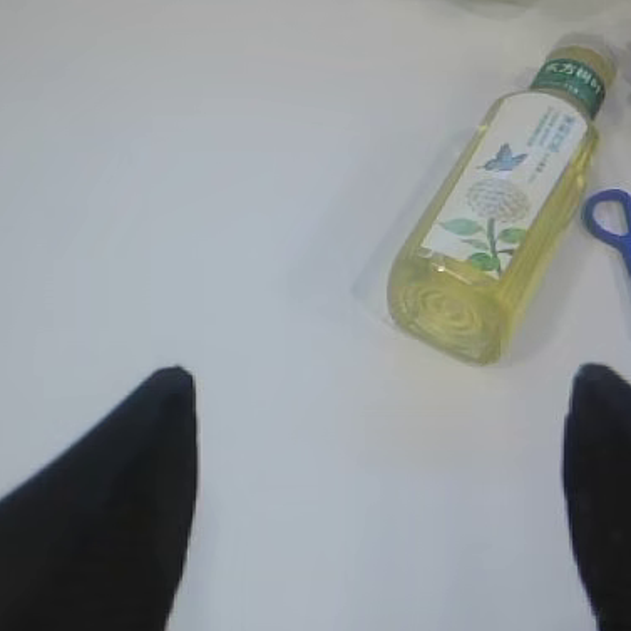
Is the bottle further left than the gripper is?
no
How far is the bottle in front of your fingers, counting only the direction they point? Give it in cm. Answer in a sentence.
Counting only the direction the gripper points, the bottle is ahead of the jaw tips by 24.2 centimetres.
